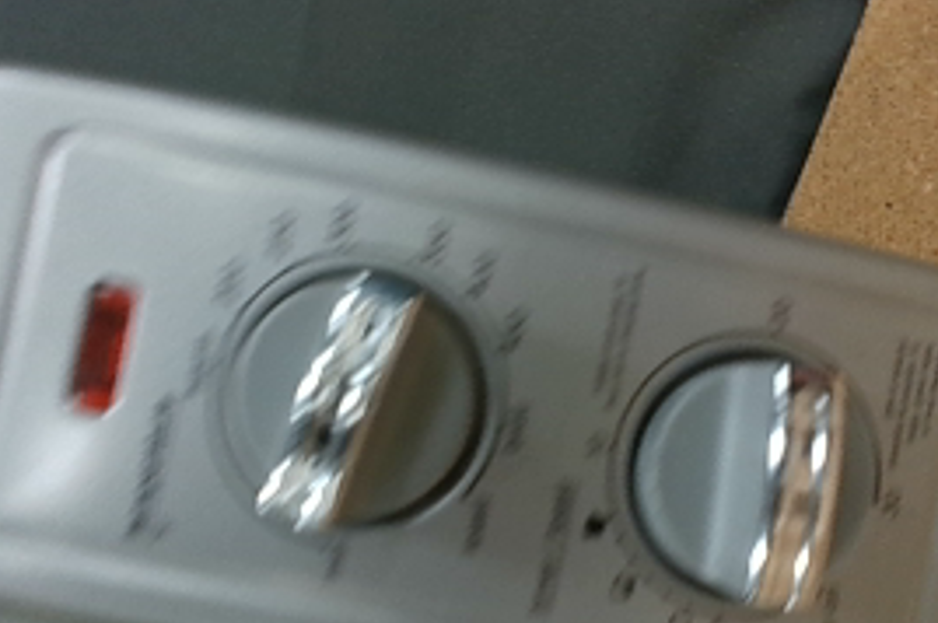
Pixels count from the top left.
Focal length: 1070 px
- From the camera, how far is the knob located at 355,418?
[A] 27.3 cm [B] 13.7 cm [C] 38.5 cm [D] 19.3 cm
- B
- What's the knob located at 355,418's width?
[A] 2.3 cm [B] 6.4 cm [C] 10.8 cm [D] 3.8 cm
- D
